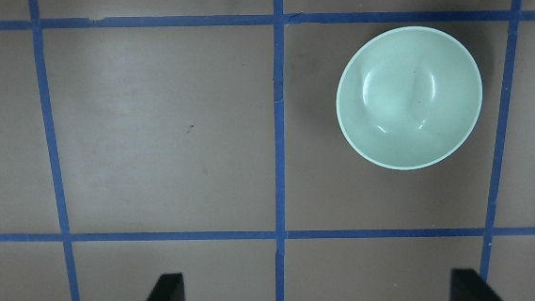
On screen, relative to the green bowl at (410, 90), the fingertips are lower.
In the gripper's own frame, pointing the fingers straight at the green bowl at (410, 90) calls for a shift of 0.120 m right and 0.058 m up.
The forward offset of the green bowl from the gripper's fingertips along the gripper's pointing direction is 0.303 m.
